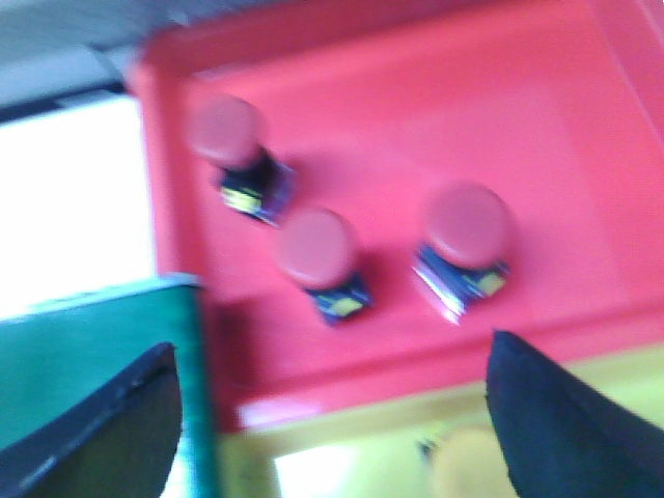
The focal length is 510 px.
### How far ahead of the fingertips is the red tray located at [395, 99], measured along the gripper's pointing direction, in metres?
0.249 m.

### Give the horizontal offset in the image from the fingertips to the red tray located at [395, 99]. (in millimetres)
Right 39 mm.

